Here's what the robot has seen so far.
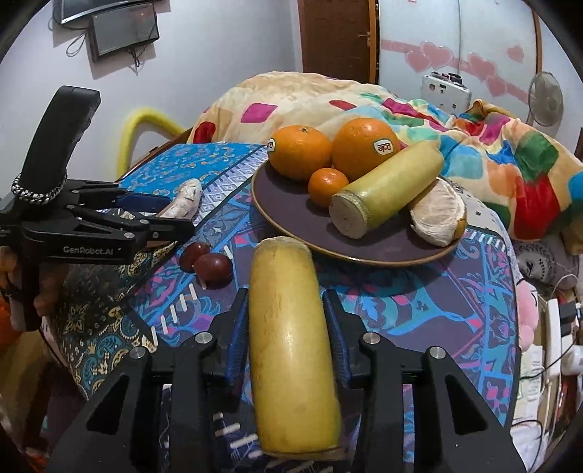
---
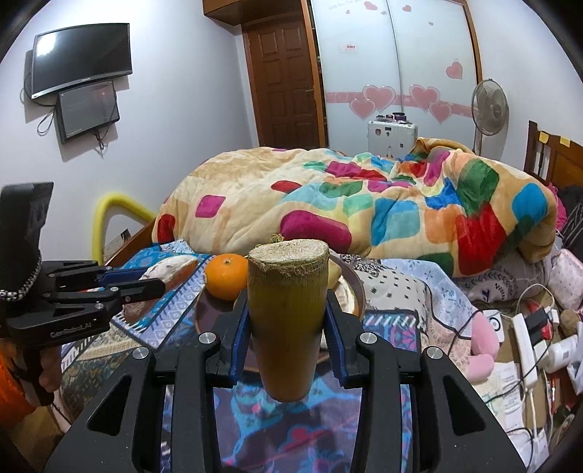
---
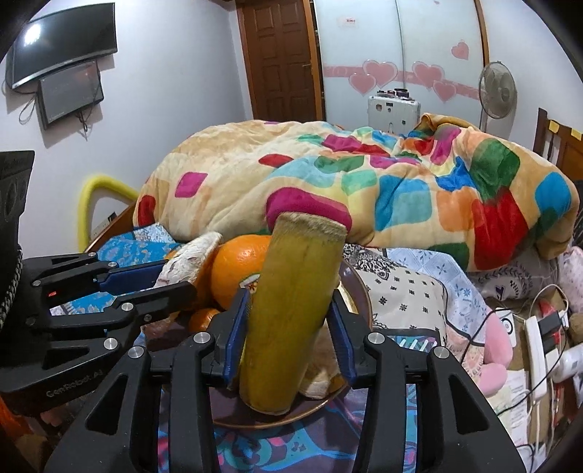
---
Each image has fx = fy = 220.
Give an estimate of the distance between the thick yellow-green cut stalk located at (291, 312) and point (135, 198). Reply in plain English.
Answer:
Estimated: 59.8 in.
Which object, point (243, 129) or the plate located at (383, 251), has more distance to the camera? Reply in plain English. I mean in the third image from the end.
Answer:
Point (243, 129) is more distant.
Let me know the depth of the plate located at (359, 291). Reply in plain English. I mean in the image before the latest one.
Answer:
I'd say 9.3 in.
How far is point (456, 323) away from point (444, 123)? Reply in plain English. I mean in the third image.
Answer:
30.7 in or so.
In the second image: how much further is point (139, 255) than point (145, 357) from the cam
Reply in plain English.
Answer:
That's about 13.9 in.
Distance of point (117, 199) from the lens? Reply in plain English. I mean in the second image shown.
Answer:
It's roughly 42.0 in from the lens.
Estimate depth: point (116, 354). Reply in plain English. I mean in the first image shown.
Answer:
The camera is 4.0 in from point (116, 354).
